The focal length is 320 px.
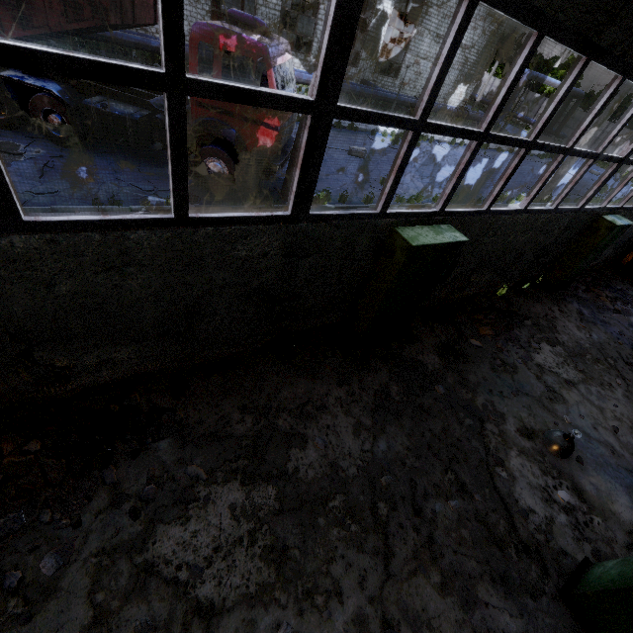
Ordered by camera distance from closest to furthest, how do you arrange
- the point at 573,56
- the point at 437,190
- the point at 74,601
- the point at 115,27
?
the point at 74,601 < the point at 115,27 < the point at 437,190 < the point at 573,56

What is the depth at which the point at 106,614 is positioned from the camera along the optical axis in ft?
9.95

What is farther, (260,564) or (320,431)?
(320,431)

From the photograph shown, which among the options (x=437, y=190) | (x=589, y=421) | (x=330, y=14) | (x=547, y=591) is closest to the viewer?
(x=330, y=14)

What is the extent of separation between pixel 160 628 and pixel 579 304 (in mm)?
12714

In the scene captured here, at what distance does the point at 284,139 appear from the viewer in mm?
8516

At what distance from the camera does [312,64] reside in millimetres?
24125

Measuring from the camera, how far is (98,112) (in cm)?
798

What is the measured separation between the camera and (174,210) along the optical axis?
3113mm

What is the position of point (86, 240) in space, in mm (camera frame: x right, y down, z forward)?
(-2100, -691, 2891)

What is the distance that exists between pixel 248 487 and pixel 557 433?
5546 millimetres

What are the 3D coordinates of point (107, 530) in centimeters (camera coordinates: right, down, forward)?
(-229, 234, 346)

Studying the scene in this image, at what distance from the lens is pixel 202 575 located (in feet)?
11.1

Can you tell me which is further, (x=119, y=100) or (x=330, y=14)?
(x=119, y=100)

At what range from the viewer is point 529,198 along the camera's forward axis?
6.32 meters

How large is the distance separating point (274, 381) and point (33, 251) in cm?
352

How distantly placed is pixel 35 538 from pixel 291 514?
2.70 meters

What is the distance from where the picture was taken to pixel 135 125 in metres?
8.09

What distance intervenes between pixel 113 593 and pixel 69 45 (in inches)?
845

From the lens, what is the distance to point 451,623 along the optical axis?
3656mm

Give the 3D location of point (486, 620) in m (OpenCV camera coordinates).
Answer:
(2.01, 3.61, 3.76)

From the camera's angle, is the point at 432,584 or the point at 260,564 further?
the point at 432,584

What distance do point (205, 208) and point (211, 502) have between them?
721 cm
